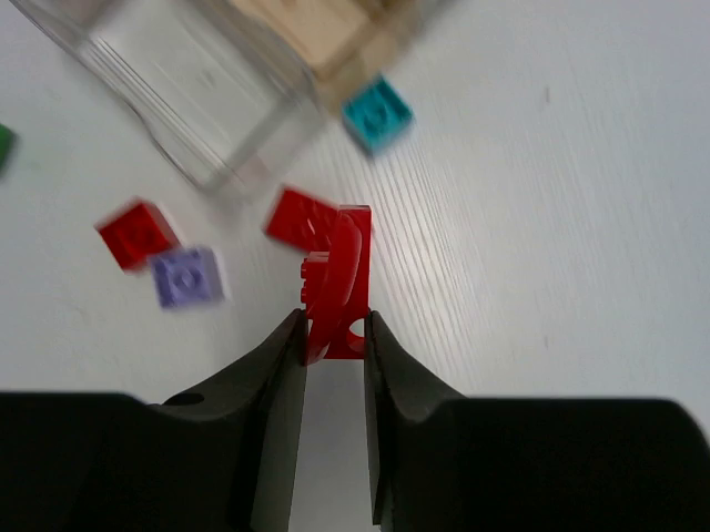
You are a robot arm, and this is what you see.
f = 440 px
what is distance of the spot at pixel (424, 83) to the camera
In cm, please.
28.0cm
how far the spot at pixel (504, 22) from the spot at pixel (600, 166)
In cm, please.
11.2cm
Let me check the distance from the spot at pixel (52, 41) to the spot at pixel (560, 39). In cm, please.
33.7cm
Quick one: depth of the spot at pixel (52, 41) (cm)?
29.0cm
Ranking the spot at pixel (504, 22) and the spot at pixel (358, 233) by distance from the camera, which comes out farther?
The spot at pixel (504, 22)
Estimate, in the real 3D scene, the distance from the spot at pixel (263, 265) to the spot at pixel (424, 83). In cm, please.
15.7cm
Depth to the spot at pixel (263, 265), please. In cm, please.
27.9cm
